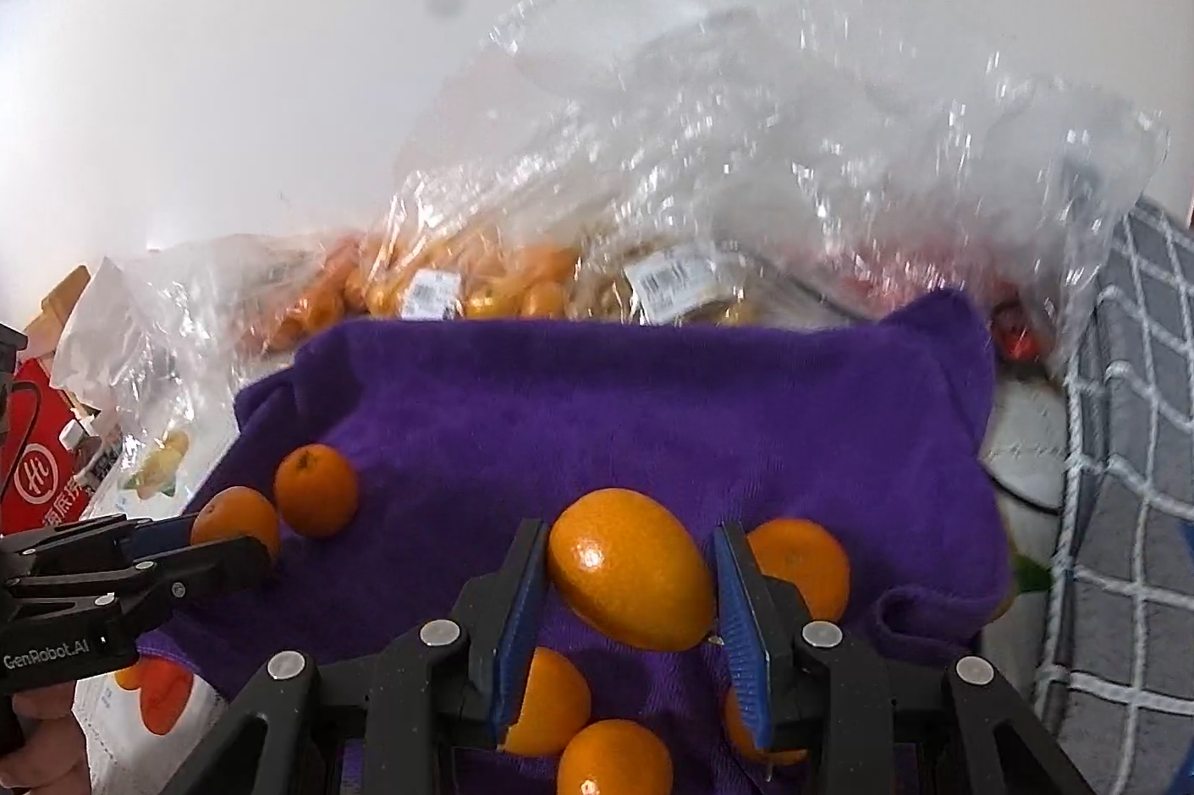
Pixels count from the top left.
1. From the camera's viewpoint, does the purple towel near column 467, row 428 sit closer or farther than the large orange near column 627, row 566? Answer in JSON.
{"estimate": "farther"}
2. From the camera's point of view, does the purple towel near column 467, row 428 need to move closer or farther to get to the round orange near column 613, row 783? Answer in JSON.
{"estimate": "closer"}
3. From this view, does the large orange near column 627, row 566 appear narrower than 0.014m? Answer in JSON.
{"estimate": false}
4. Judging by the image, which way, down or up, should the purple towel near column 467, row 428 go to reach the large orange near column 627, row 566? Answer in JSON.
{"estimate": "down"}
